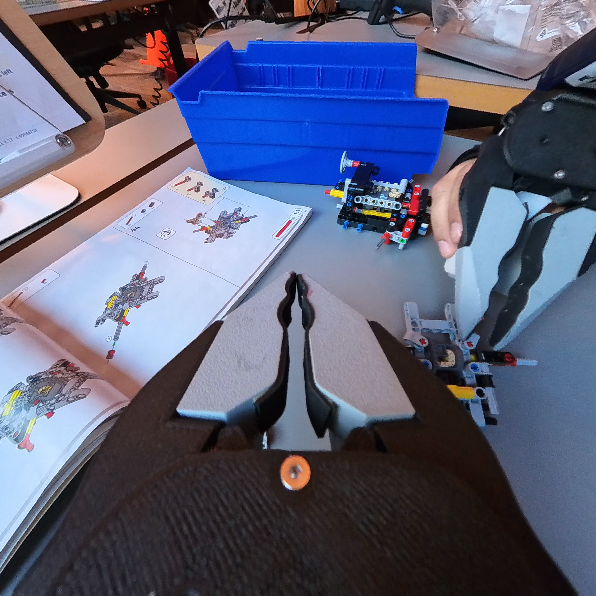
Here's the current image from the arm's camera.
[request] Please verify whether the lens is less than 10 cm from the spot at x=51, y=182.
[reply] no
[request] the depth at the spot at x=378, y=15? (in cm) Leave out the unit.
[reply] 55.3
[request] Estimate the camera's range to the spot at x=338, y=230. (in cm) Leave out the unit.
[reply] 28.5
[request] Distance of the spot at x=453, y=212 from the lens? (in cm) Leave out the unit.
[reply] 19.4
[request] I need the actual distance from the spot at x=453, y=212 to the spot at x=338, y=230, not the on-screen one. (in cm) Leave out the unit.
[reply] 11.8
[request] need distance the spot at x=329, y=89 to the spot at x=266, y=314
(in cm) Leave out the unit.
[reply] 45.5
